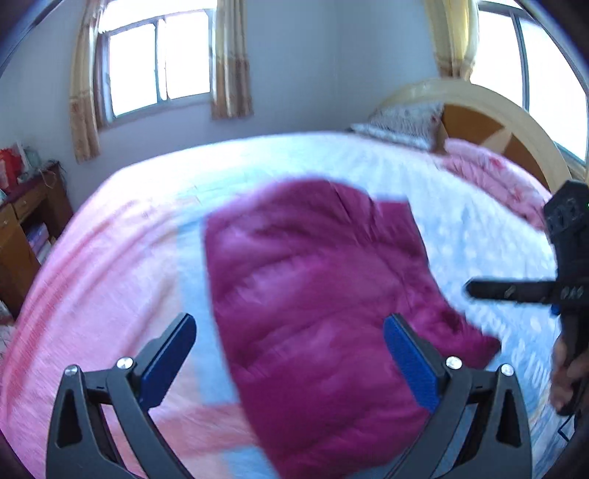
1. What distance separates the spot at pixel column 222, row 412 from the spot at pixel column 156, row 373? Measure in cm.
12.2 cm
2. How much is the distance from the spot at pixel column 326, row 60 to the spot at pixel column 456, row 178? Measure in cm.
179.7 cm
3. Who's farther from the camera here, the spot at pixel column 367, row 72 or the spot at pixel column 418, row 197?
the spot at pixel column 367, row 72
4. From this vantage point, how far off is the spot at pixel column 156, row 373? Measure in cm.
6.7 cm
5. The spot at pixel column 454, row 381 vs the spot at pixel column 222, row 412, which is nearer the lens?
the spot at pixel column 454, row 381
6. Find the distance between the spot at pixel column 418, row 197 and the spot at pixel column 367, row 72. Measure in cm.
165.5 cm
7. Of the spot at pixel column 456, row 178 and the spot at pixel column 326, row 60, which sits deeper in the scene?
the spot at pixel column 326, row 60
